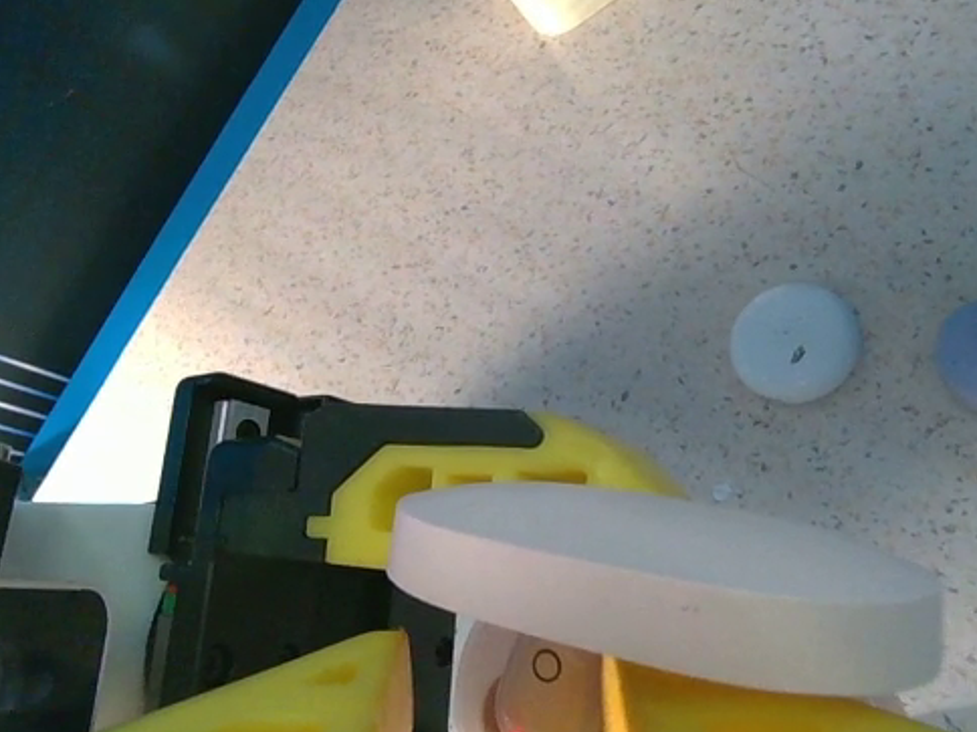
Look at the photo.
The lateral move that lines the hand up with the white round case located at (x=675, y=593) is 1.4 centimetres right.
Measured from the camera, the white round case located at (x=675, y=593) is 6.7 centimetres away.
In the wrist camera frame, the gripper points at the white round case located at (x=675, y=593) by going up.
